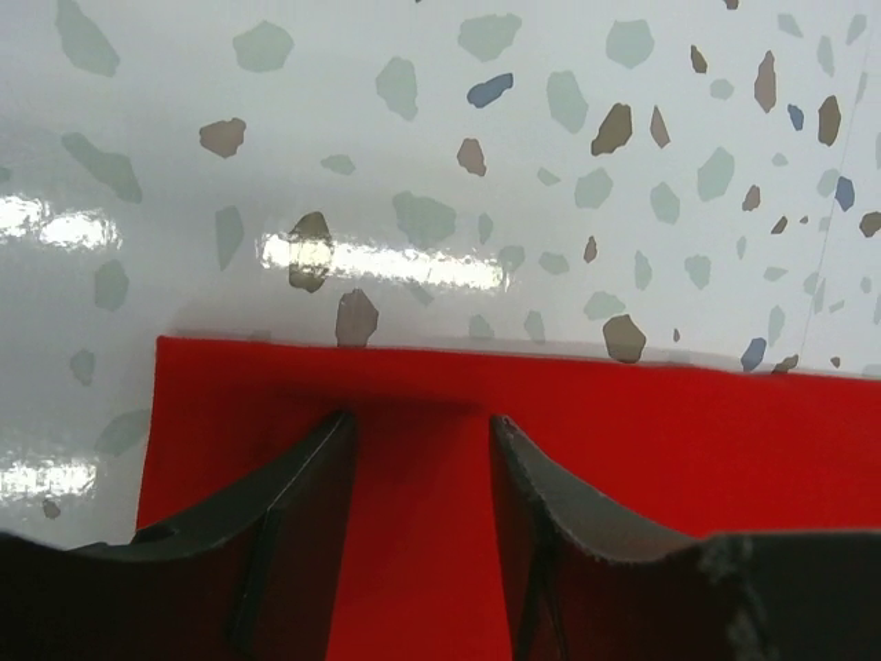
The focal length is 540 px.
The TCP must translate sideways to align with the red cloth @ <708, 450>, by 11 cm to the right.
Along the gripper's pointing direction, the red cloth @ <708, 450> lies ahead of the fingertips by 2 cm.
